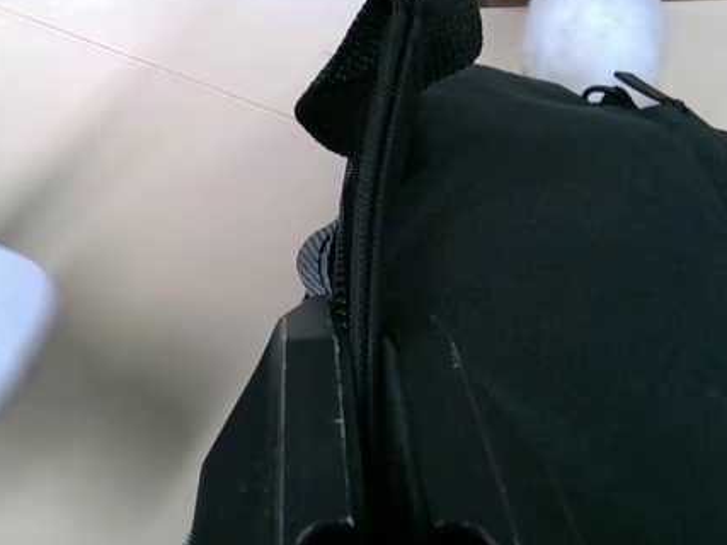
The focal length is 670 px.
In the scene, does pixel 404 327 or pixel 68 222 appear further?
pixel 68 222

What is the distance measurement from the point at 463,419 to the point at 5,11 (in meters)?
0.442

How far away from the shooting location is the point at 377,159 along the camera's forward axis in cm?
8.4

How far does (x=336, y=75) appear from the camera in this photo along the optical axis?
10.0cm

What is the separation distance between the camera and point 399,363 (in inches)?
2.83

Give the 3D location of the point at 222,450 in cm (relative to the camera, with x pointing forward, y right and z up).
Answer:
(6.4, -1.4, -1.7)

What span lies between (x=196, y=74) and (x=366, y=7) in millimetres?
284

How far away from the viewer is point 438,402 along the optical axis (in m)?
0.068

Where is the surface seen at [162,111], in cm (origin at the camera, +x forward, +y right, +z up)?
(34.2, -10.4, 8.4)

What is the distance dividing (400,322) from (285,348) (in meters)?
0.014

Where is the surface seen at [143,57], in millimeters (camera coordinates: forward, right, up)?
(366, -123, 121)

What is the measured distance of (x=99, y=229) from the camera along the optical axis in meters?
0.300

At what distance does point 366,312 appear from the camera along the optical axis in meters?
0.076

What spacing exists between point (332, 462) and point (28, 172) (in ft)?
1.035

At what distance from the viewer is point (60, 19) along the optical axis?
38.8 cm

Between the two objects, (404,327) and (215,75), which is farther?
(215,75)

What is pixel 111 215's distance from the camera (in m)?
0.304

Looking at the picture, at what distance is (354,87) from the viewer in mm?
100

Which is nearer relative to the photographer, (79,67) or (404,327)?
(404,327)

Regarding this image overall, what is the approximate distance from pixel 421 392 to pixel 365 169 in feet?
0.097

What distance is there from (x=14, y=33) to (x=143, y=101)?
0.115m
